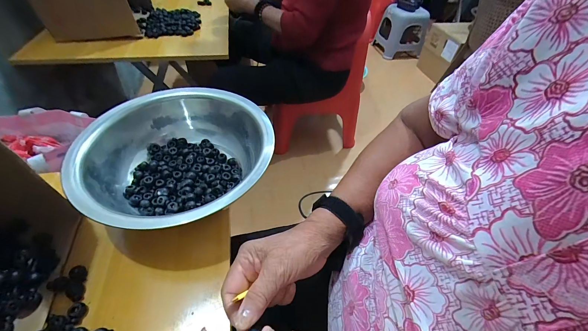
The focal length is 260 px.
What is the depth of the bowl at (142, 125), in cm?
42.3
